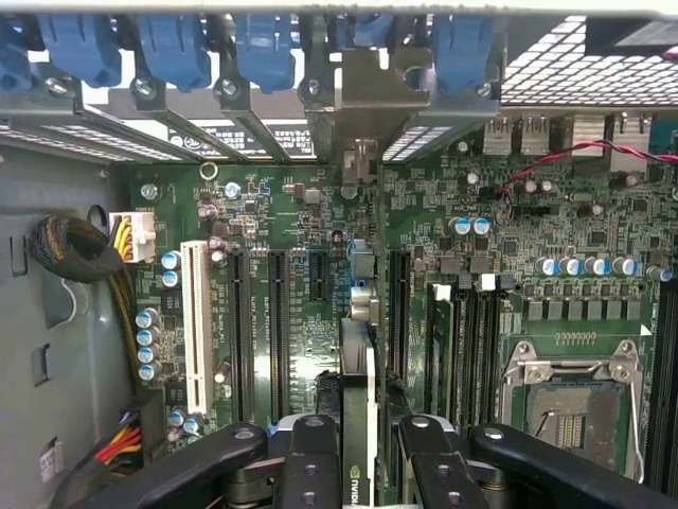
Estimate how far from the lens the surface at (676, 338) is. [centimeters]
approximately 22.0 cm
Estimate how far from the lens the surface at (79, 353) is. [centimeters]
approximately 18.0 cm
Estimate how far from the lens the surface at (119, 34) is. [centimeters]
approximately 9.3 cm
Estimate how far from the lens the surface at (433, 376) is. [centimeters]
approximately 21.6 cm
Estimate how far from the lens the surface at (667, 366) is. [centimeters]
approximately 22.2 cm
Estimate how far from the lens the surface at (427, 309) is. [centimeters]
approximately 21.6 cm
